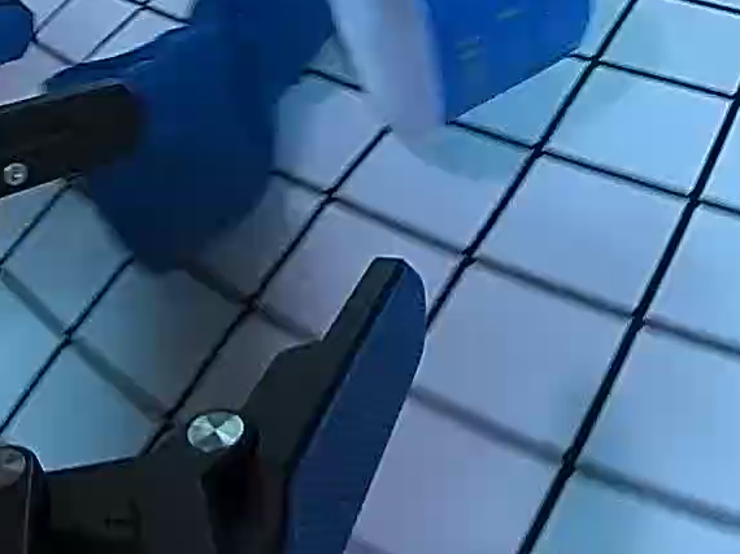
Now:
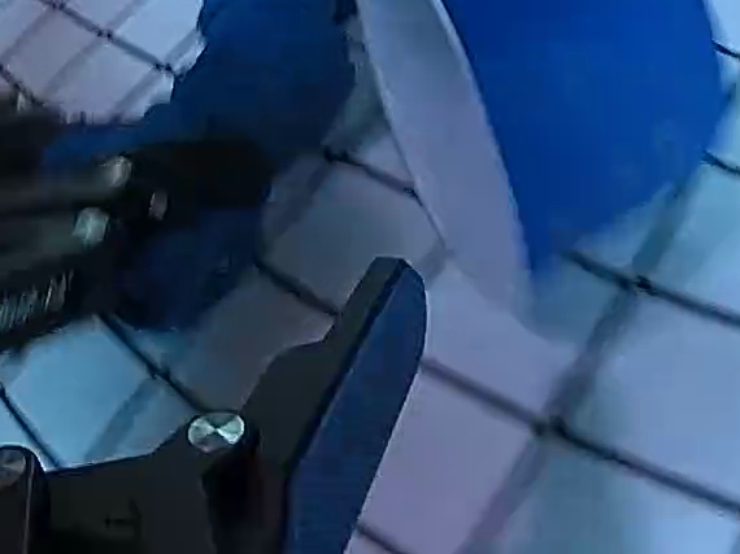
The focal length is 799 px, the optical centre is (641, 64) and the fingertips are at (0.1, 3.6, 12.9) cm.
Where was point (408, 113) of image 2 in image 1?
[355, 21]
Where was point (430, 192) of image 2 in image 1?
[373, 83]
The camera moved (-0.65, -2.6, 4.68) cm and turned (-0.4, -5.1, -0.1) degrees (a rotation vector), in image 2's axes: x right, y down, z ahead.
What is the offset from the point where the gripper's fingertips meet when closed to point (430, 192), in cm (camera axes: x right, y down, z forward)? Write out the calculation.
Same point in image 1: (373, 83)
Lens distortion: small
Without the rotation = (373, 83) rotated by (0.4, 5.1, 0.1) degrees = (450, 77)
Shift in y = 77 - 192 = -115 px
Pixels from centre = 77 - 64 = 13 px
Depth = (focal length · move down - pixels from centre · move ahead) / shift = (799 · (-2.6) - 13 · 4.68) / (-115) = (-2077.4 - 60.84) / (-115) = -2138.24 / (-115) = 18.6 cm
Right of the camera ≈ -5.1 cm
Down from the camera ≈ 3.1 cm
From the fingertips = (right, down, depth) - fingertips = (-5.1, 3.1, 18.6) - (0.1, 3.6, 12.9) = (-5.2, -0.5, 5.7) cm
Between the fingers? no
